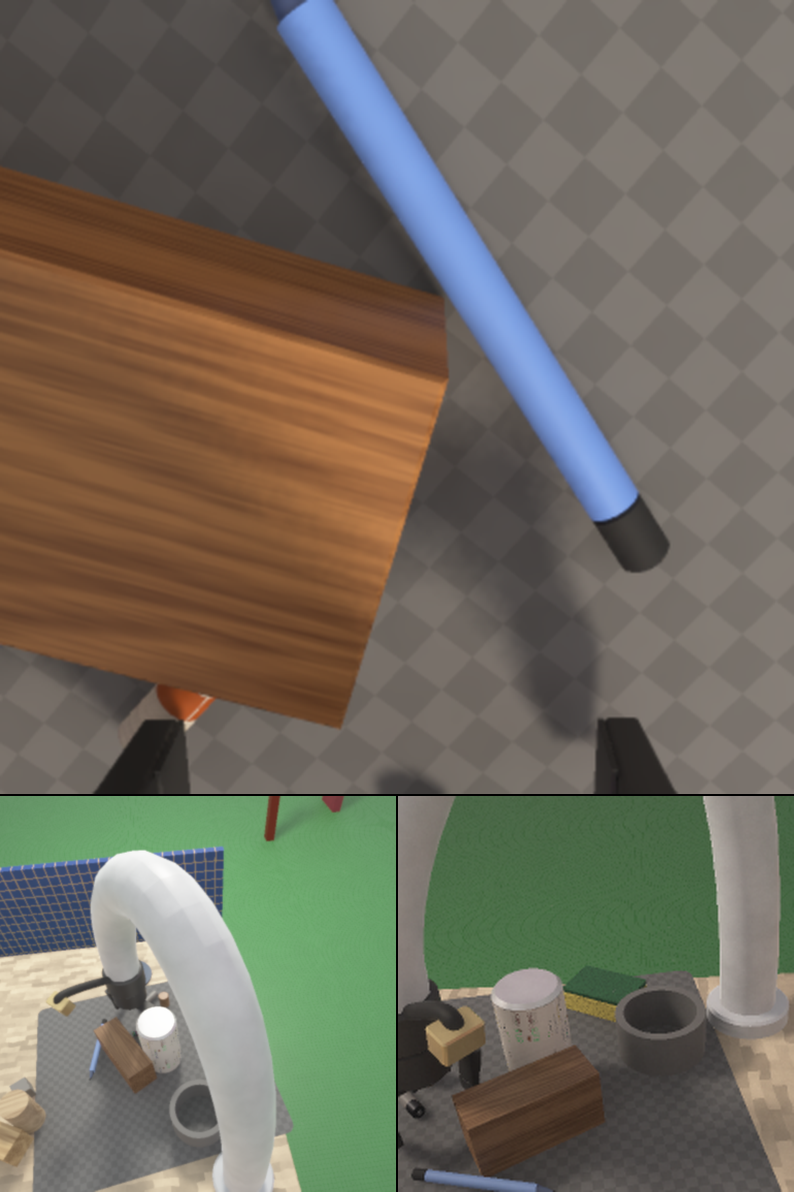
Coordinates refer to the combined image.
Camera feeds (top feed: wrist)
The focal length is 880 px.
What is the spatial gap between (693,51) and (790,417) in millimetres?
69

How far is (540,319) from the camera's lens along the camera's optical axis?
160 millimetres

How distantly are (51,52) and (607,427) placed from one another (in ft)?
0.386

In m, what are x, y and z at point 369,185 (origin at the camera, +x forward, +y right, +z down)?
(0.156, -0.005, -0.037)

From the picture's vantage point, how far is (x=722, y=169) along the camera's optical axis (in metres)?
0.152

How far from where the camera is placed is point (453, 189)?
0.155m

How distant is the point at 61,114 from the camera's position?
15.5 centimetres

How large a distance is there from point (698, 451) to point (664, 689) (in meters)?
0.052

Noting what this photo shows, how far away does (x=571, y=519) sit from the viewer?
17.0 cm

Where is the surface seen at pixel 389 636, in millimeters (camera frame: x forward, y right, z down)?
(178, -1, 48)

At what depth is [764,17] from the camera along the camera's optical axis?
0.146 m

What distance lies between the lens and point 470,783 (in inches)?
7.34

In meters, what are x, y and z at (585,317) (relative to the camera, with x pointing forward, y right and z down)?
(0.160, 0.035, -0.015)

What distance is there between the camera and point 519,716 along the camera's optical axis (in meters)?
0.182

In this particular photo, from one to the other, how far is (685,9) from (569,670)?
12.6 cm

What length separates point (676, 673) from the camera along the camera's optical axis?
0.584 ft

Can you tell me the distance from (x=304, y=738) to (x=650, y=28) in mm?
152
